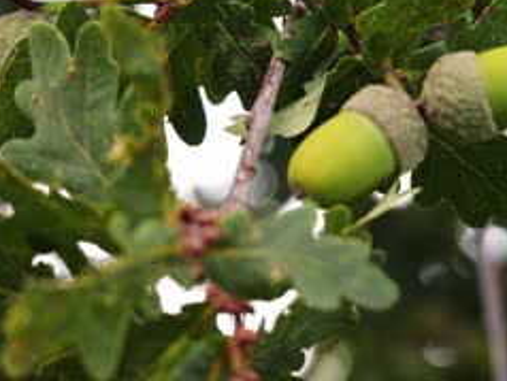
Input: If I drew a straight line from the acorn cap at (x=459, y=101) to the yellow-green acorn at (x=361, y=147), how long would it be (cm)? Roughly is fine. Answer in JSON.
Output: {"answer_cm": 2}
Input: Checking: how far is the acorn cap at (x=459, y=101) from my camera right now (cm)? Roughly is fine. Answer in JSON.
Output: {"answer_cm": 40}
